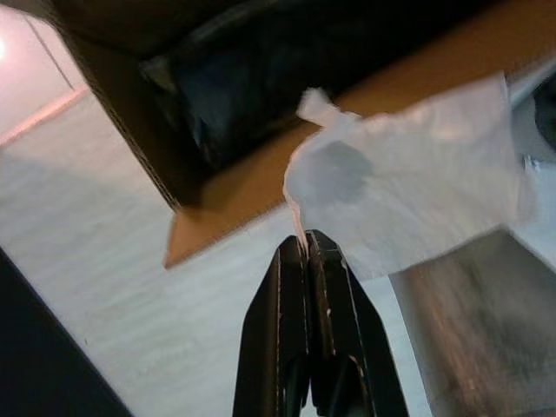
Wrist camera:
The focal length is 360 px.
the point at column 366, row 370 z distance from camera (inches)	2.4
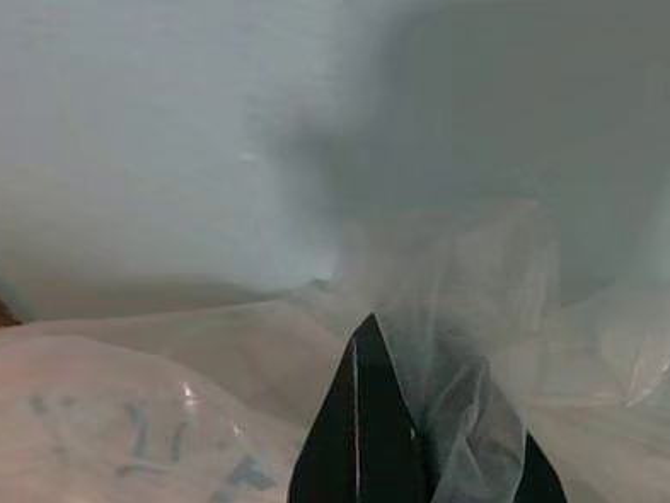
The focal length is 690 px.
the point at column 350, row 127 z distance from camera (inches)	5.4
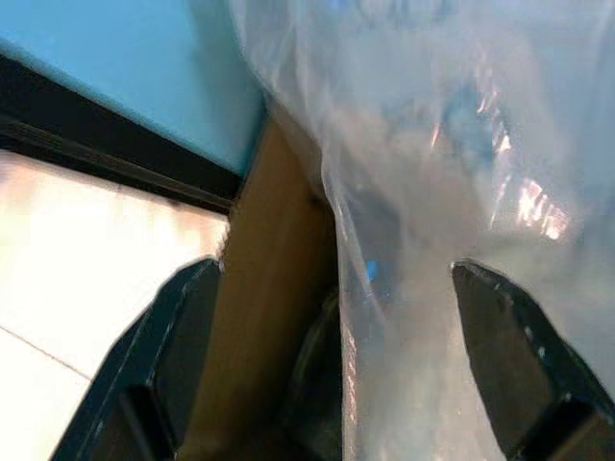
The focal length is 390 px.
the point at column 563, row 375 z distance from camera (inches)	2.7
